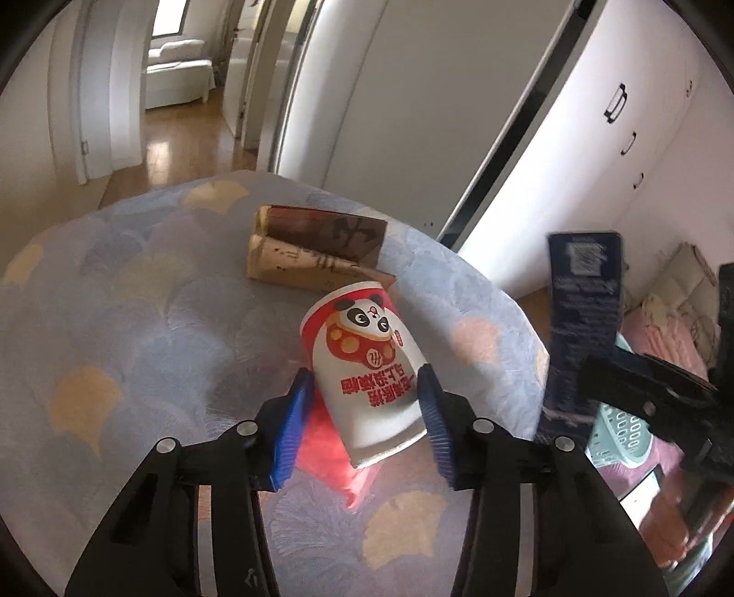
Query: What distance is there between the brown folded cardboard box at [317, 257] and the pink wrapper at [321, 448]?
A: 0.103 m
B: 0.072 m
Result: A
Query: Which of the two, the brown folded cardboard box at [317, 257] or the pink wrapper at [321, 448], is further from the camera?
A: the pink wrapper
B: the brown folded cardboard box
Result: B
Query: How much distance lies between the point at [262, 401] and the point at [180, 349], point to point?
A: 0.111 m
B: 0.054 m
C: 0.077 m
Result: B
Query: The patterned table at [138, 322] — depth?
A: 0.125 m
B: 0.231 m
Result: A
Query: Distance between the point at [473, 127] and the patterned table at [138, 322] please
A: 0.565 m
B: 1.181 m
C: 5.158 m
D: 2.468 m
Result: A
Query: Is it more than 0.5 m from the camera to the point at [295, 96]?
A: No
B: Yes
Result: B
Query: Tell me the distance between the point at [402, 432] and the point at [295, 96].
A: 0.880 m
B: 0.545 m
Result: A
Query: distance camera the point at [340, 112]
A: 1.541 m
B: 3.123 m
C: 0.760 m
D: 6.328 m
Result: C
